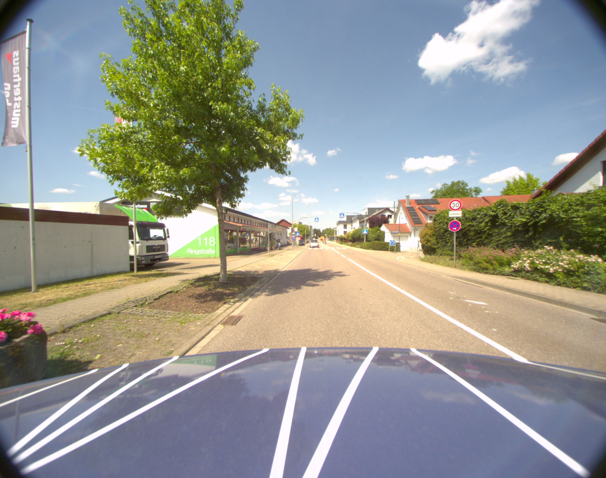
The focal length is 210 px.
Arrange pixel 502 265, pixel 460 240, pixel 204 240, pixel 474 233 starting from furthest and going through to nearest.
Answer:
pixel 204 240
pixel 460 240
pixel 474 233
pixel 502 265

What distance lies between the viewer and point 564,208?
7.29m

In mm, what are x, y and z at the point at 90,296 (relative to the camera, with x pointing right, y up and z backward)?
(-5825, -1512, -5811)

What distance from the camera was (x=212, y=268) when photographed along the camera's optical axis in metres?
11.8

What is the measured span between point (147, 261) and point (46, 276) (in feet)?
14.2

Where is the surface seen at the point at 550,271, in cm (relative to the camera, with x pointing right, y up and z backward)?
(786, -96, -680)

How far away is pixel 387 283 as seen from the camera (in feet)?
26.2

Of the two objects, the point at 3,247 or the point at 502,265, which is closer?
the point at 3,247

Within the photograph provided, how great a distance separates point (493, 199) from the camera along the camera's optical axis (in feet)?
108

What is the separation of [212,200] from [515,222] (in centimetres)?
1228

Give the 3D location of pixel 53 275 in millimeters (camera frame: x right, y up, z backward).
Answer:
(-7943, -1097, -6738)

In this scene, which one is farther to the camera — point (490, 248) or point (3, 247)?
point (490, 248)

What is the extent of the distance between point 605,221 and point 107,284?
1519 centimetres

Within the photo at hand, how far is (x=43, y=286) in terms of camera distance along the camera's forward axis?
6514mm

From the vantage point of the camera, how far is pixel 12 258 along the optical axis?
19.2ft

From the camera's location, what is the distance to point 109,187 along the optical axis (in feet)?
17.6

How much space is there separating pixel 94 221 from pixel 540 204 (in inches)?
669

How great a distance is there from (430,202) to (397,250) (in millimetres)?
13209

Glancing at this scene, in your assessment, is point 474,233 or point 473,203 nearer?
point 474,233

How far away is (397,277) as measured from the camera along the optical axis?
9466 mm

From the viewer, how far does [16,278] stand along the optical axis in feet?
19.4

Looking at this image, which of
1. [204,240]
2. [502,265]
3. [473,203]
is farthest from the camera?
[473,203]

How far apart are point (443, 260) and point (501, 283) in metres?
6.10
